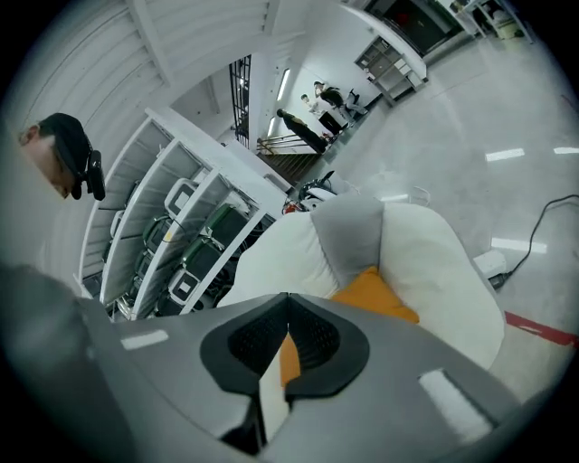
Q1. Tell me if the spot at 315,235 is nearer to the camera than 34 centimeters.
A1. Nope.

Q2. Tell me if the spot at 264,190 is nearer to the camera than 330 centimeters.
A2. Yep.

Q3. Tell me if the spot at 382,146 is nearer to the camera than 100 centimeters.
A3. Nope.

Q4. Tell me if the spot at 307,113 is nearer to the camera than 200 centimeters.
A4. Nope.

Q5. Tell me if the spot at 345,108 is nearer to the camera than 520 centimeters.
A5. Yep.

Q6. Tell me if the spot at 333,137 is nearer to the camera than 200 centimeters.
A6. Nope.

